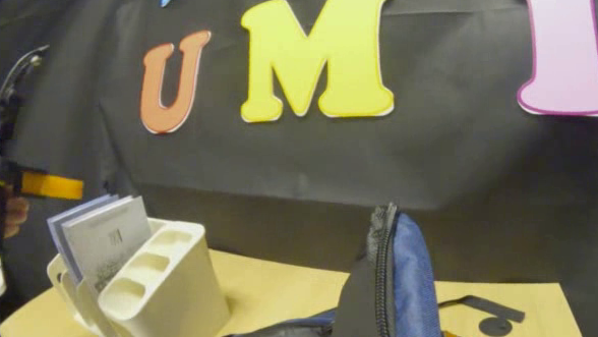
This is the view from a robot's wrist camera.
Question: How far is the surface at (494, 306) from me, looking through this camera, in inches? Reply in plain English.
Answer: The camera sees the surface at (494, 306) at a depth of 16.8 inches.

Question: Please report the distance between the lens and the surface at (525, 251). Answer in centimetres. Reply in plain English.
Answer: In camera coordinates, the surface at (525, 251) has a depth of 44.1 centimetres.

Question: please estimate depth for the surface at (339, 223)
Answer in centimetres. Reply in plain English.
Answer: Relative to the camera, the surface at (339, 223) sits at a depth of 60.7 centimetres.

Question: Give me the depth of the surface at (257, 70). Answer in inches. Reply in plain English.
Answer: The z-distance from the camera to the surface at (257, 70) is 27.0 inches.

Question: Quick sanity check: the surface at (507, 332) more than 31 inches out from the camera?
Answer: no

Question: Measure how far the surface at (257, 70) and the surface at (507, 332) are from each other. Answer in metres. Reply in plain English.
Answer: The estimated distance from the surface at (507, 332) to the surface at (257, 70) is 0.716 metres.

